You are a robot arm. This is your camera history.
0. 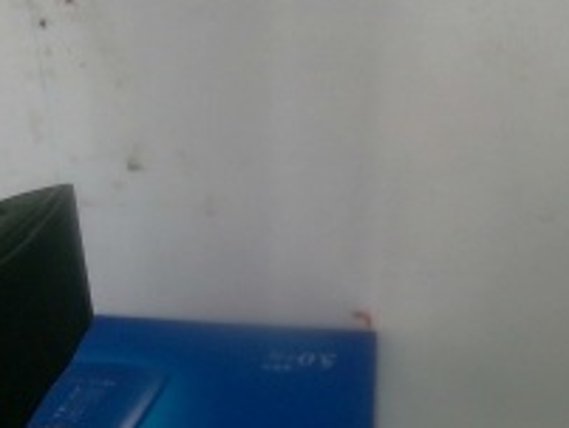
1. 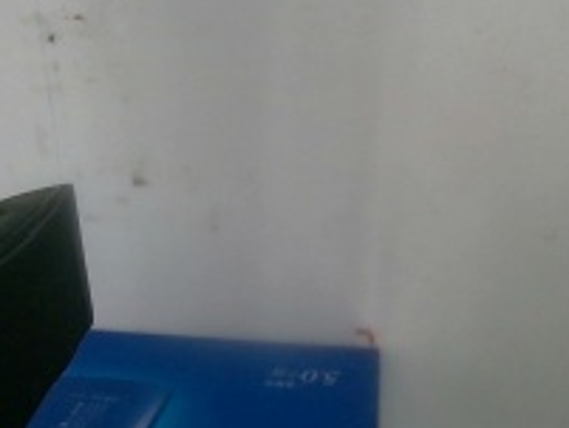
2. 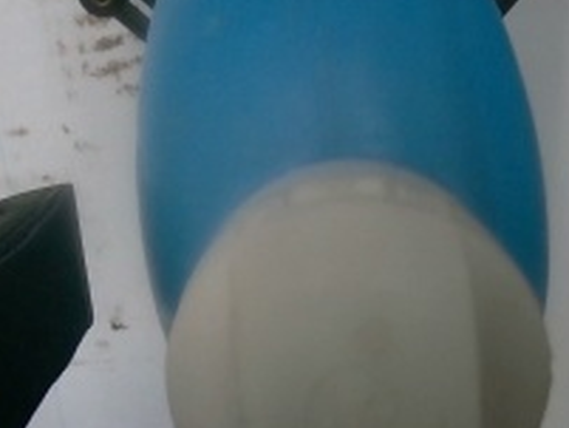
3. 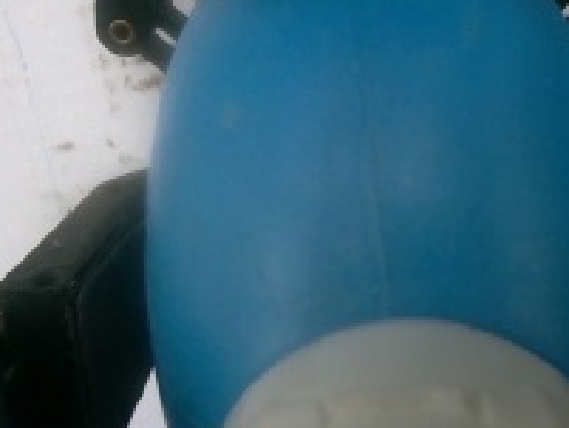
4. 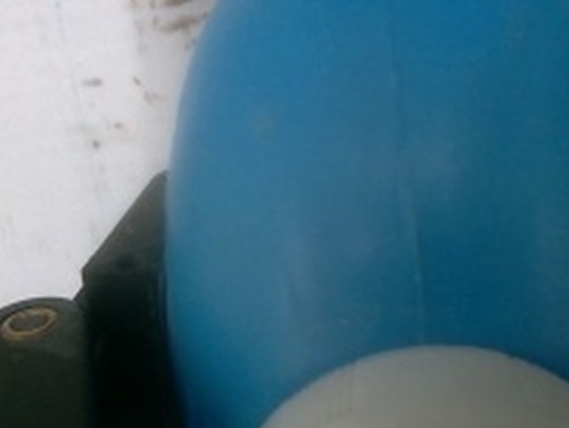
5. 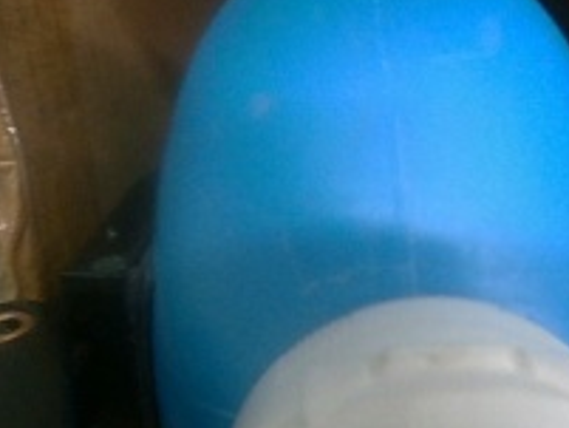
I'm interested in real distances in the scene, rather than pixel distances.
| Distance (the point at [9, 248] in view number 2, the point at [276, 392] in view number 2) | 7 centimetres |
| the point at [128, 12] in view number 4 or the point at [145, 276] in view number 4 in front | The point at [145, 276] in view number 4 |
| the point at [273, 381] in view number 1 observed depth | 29 centimetres |
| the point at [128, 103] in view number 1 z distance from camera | 29 centimetres |
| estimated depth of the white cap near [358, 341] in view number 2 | 4 centimetres |
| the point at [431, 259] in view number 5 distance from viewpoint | 6 centimetres |
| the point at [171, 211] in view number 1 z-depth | 31 centimetres |
